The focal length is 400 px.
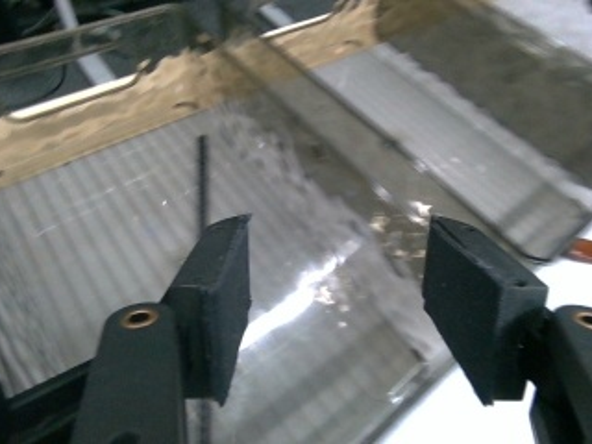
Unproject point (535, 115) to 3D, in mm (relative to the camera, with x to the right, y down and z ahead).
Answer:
(180, -80, 296)

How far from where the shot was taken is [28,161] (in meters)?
0.263

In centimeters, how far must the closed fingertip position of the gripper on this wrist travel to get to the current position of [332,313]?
12.2

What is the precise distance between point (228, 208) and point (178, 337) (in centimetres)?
19.8

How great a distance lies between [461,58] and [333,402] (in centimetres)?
28.0

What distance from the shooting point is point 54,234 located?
0.241 m

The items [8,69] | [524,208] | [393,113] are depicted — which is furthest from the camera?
[393,113]

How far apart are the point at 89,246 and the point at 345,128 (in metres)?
0.164

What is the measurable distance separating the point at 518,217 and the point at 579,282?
0.056 metres

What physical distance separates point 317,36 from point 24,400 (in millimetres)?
359

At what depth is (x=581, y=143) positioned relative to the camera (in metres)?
0.280

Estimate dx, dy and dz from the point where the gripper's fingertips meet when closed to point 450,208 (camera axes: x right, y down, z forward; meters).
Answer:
(0.060, -0.014, 0.073)

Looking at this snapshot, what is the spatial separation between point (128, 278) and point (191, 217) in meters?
0.052

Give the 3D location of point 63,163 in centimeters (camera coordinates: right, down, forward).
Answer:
(-15.6, -3.9, 27.2)

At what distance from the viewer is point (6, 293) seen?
0.174 metres

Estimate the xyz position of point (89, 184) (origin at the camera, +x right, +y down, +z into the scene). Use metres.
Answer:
(-0.135, -0.025, 0.264)

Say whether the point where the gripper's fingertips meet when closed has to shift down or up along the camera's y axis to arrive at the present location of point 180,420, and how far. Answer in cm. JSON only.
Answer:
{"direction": "down", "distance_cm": 1.7}

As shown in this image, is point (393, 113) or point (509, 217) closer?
point (509, 217)

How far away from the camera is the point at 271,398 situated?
0.198 metres

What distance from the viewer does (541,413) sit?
6.5 cm

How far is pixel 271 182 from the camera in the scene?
0.267 meters

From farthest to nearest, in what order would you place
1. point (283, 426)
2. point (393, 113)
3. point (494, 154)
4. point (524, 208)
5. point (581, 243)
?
point (393, 113), point (494, 154), point (524, 208), point (581, 243), point (283, 426)

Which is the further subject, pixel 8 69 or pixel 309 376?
pixel 8 69

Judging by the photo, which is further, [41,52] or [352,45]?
[352,45]

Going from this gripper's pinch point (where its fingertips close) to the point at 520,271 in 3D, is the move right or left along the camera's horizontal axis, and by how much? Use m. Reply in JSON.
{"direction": "right", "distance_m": 0.031}

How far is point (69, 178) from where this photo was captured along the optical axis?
0.266 metres

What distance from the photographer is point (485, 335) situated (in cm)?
7.4
